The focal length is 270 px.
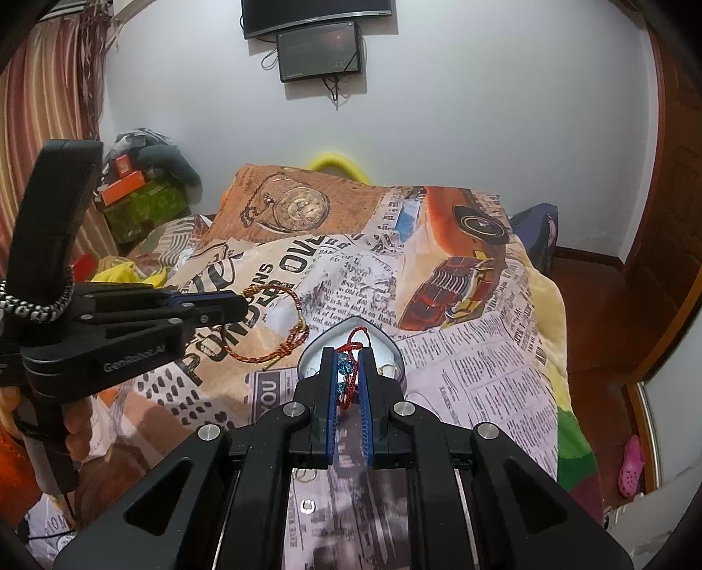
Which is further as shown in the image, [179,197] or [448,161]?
[179,197]

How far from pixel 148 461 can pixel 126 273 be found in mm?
604

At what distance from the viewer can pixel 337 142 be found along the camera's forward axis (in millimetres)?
1226

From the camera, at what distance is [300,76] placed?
3.160ft

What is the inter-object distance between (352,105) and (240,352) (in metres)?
1.26

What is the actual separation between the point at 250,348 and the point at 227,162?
147.6 centimetres

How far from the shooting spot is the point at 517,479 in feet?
0.15

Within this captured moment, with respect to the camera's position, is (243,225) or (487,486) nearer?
(487,486)

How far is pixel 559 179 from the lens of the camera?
1.04 m

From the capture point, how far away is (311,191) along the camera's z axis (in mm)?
607

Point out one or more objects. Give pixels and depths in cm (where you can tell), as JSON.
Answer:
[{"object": "heart box", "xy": [391, 351], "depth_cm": 25.5}, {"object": "red cord", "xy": [349, 373]}, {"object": "bed", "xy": [483, 373], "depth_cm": 24.2}]

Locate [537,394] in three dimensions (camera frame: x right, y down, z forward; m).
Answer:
(0.200, 0.108, 0.210)

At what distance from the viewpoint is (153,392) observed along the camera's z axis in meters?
0.21

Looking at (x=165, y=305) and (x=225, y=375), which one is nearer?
(x=165, y=305)

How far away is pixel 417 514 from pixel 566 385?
34.3 cm

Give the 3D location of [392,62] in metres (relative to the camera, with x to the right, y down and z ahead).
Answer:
(0.231, -1.047, 0.906)

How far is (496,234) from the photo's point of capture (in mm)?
527

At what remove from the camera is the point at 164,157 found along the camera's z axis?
3.907 feet
